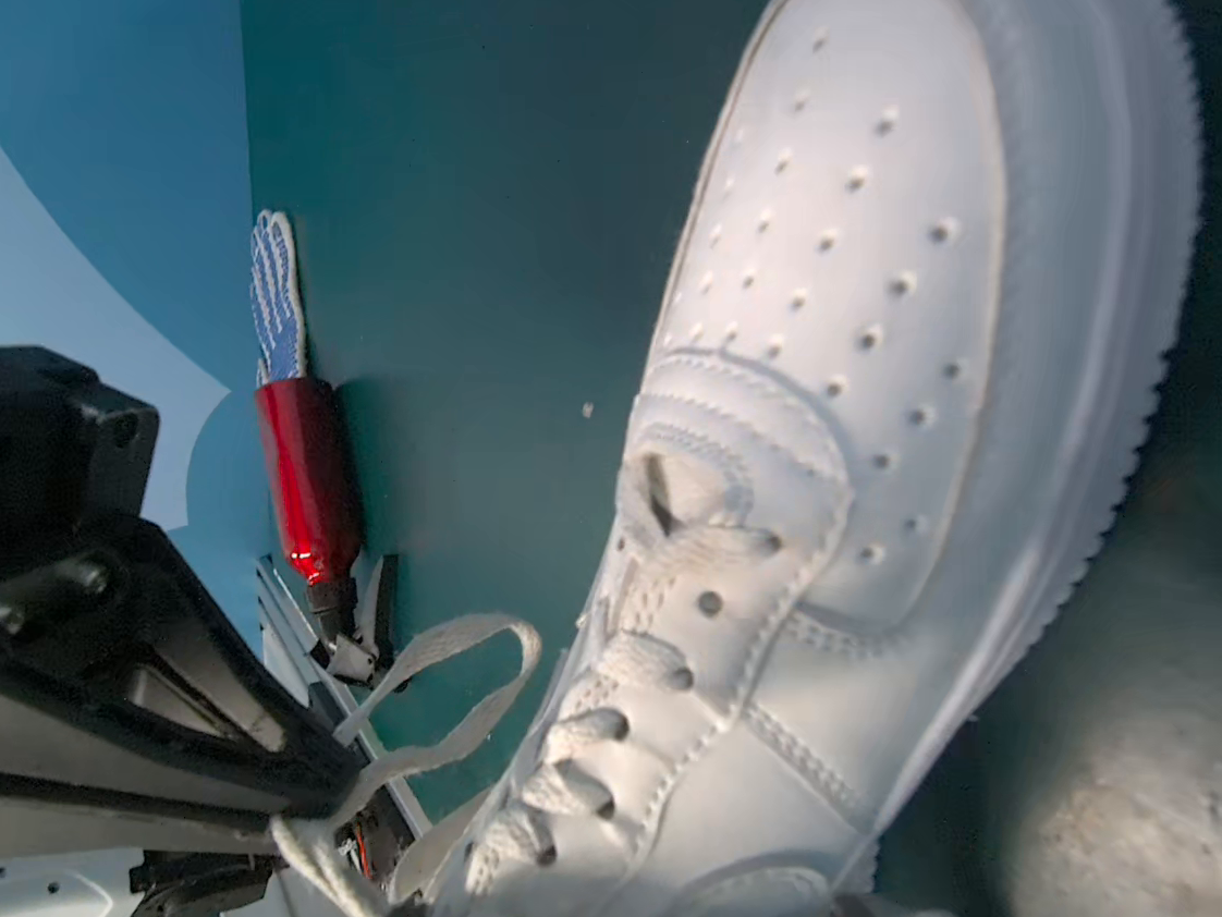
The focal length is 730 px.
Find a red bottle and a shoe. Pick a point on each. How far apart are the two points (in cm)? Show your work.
Red bottle: pixel (294, 403), depth ≈ 45.0 cm
Shoe: pixel (919, 326), depth ≈ 9.7 cm
Gap across the image ≈ 23.8 cm
Depth gap = 45.0 − 9.7 = 35.3 cm
Distance = √(gap across the image² + depth gap²) = √(23.8² + 35.3²) = 42.6 cm
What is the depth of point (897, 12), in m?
0.10
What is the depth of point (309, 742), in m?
0.15
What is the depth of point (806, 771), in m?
0.12
